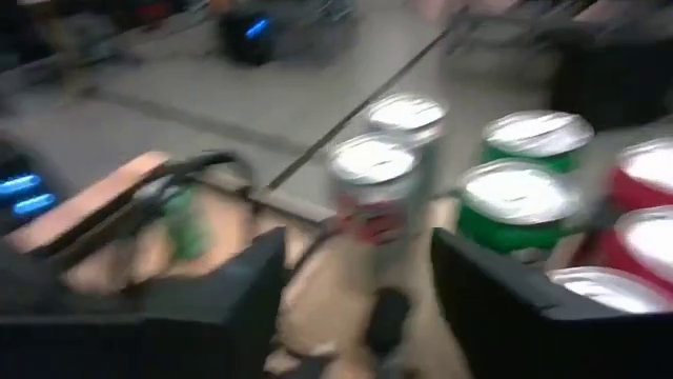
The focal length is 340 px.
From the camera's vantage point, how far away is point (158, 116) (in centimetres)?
271.2

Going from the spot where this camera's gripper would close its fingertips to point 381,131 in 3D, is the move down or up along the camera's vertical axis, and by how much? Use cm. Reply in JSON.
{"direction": "up", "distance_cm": 6.1}

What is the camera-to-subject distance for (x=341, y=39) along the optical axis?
339.6 cm

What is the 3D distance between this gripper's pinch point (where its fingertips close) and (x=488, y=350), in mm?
45

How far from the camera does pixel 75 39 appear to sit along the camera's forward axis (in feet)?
10.98

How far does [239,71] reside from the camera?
3.30 m

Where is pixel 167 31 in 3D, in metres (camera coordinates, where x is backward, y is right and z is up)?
(-4.452, -2.193, 2.030)

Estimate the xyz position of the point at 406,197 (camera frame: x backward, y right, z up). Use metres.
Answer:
(-0.222, 0.046, -0.007)

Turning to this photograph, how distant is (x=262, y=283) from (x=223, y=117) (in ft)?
8.92

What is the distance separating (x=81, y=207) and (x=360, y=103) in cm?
214.7

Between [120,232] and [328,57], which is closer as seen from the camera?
[120,232]

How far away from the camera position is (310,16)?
3003 millimetres

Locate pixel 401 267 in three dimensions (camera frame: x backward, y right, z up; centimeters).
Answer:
(-26.8, 5.2, -6.4)

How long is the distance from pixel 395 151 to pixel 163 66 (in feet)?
13.11

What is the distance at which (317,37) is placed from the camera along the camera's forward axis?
3282 millimetres

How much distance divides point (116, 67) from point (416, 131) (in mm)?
4339

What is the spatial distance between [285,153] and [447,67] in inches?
66.45

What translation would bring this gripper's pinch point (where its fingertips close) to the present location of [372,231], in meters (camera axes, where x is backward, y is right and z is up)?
(-0.119, 0.015, -0.012)

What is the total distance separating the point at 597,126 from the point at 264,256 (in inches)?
100.51

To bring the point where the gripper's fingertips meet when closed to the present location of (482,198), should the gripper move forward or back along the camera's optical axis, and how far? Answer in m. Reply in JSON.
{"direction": "forward", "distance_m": 0.082}

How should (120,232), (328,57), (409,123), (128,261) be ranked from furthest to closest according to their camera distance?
(328,57) → (120,232) → (128,261) → (409,123)

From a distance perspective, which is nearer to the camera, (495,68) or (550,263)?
(550,263)

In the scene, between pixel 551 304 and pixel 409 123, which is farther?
pixel 409 123

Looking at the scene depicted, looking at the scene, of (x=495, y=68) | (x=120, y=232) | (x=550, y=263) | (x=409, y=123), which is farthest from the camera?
(x=495, y=68)

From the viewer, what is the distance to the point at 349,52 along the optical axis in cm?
337.5

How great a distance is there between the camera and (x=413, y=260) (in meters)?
0.31

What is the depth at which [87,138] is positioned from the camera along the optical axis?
253.8cm
